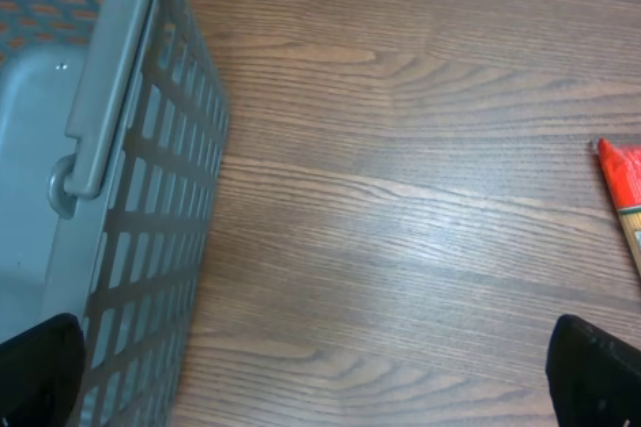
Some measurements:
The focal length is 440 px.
How far ahead, along the approach direction, is the grey basket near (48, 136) from the gripper fingers? No need to be exact. Answer: Approx. 34 cm.
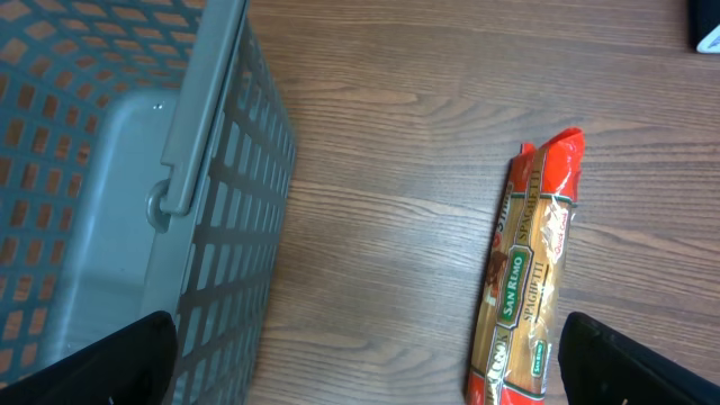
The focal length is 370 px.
How far ahead, along the approach direction, is the grey basket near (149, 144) from the gripper fingers? No need to be exact. Answer: Approx. 36 cm.
